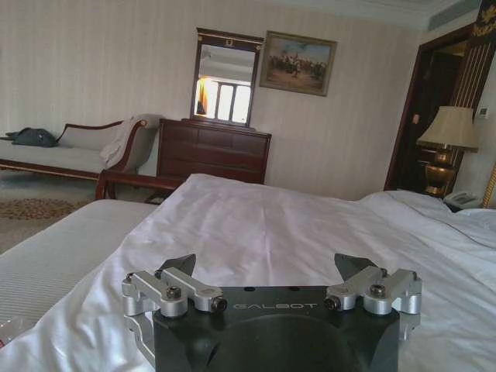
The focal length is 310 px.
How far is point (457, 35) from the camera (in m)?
2.91
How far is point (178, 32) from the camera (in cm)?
341.6
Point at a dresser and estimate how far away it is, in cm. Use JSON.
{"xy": [219, 150], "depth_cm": 325.4}
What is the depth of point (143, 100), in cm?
355.4
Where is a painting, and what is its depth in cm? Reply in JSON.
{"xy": [297, 65], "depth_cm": 353.1}
